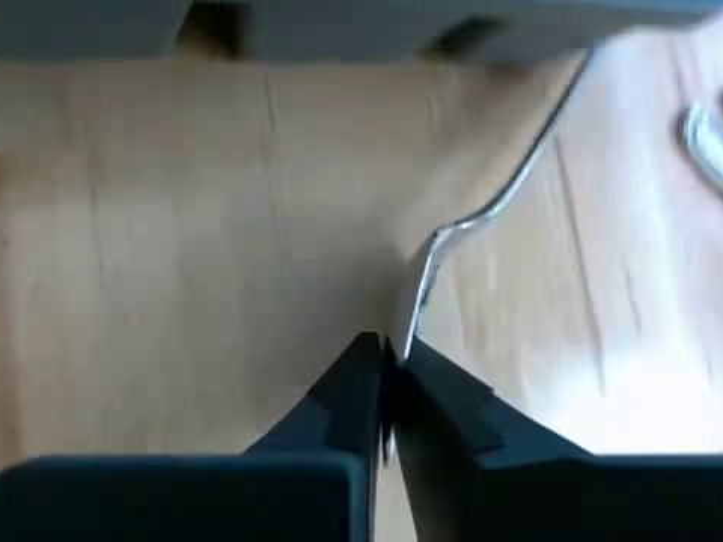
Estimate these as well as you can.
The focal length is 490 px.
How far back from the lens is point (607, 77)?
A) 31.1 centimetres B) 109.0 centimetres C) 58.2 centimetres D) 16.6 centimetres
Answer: D
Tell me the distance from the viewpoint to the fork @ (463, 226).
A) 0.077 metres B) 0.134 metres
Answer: B
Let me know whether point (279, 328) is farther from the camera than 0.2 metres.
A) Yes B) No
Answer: B
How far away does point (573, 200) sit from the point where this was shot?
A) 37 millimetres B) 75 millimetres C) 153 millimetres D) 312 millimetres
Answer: C
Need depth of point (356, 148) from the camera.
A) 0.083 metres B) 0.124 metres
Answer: B
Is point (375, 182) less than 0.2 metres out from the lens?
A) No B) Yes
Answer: B
